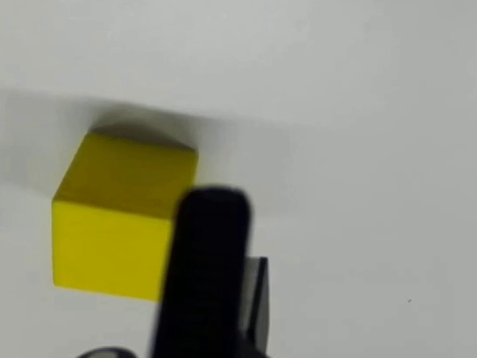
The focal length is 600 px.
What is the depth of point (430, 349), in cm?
37.1
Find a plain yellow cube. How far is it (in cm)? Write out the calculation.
Pixel: (128, 178)
Endpoints: (105, 292), (132, 141)
Size in pixels = √((132 - 105)² + (292 - 141)²) = 153 px
True size ≈ 6.6 cm
Distance from the camera = focal length × true size / size in pixels = 600 × 6.6 / 153 = 25.9 cm
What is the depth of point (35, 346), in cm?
36.3
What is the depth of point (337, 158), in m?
0.277
